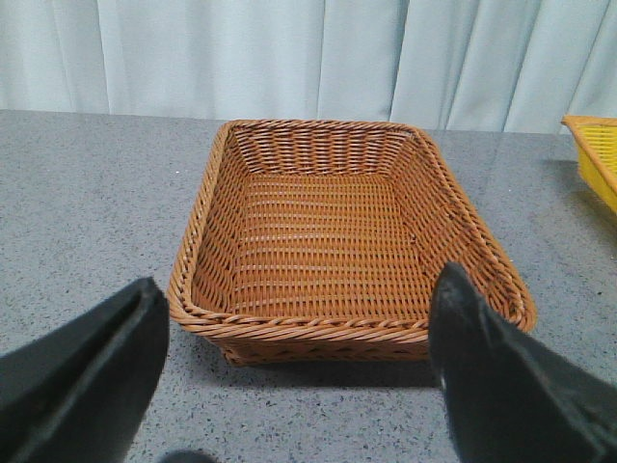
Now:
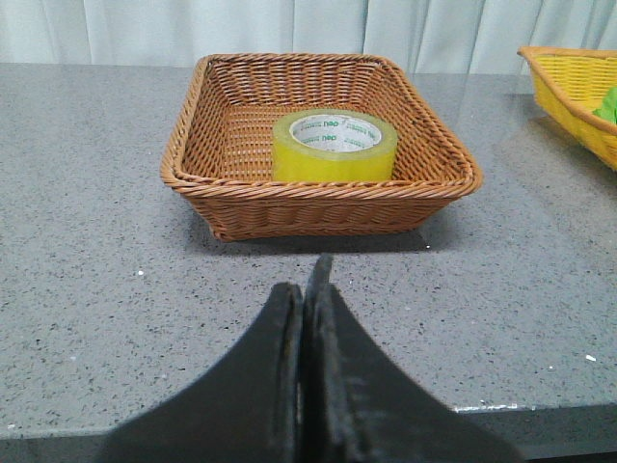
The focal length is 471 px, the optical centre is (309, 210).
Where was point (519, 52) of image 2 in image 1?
[563, 121]
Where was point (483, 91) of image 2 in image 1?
[520, 155]
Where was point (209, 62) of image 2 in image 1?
[230, 129]
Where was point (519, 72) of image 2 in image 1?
[558, 132]
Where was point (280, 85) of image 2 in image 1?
[303, 153]
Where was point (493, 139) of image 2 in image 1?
[534, 222]
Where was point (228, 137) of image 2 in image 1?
[245, 217]
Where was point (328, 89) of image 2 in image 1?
[354, 157]
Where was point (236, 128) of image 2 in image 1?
[255, 205]
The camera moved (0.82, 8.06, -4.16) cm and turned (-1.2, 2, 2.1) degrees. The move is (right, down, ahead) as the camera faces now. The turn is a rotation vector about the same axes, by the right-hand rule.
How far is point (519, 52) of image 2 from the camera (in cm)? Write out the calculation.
Same point in image 1: (563, 121)
Lens distortion: small
With the camera's turn undone = (563, 121) rotated by (1.2, -2, -2.1) degrees = (540, 104)
Shift in y = 104 − 52 = 52 px
Pixels from centre = 104 − 210 = -106 px
Depth = (focal length × move down − pixels from centre × move ahead) ÷ shift = (471 × 8.06 − (-106) × (-4.16)) ÷ 52 = (3796.26 − 440.96) ÷ 52 = 3355.3 ÷ 52 = 64.5 cm
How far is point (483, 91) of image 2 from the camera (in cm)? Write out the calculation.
Same point in image 1: (520, 155)
Lens distortion: small
With the camera's turn undone = (520, 155) rotated by (1.2, -2, -2.1) degrees = (499, 139)
Shift in y = 139 − 91 = 48 px
Pixels from centre = 139 − 210 = -71 px
Depth = (focal length × move down − pixels from centre × move ahead) ÷ shift = (471 × 8.06 − (-71) × (-4.16)) ÷ 48 = (3796.26 − 295.36) ÷ 48 = 3500.9 ÷ 48 = 72.9 cm
